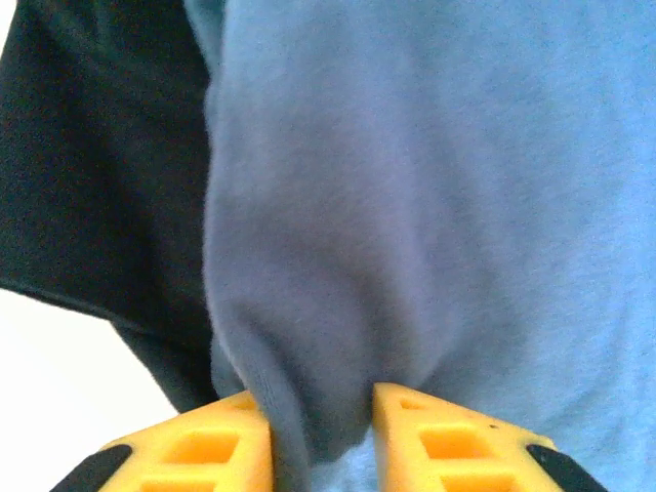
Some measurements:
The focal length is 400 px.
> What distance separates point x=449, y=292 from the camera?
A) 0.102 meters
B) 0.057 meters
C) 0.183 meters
A
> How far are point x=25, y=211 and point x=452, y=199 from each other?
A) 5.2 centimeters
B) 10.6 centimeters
B
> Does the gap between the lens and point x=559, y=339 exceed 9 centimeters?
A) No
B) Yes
B
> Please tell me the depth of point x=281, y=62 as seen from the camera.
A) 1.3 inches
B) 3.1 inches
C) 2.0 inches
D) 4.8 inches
B
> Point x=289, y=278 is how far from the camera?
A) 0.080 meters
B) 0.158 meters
A
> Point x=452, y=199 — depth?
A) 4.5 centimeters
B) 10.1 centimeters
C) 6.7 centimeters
B
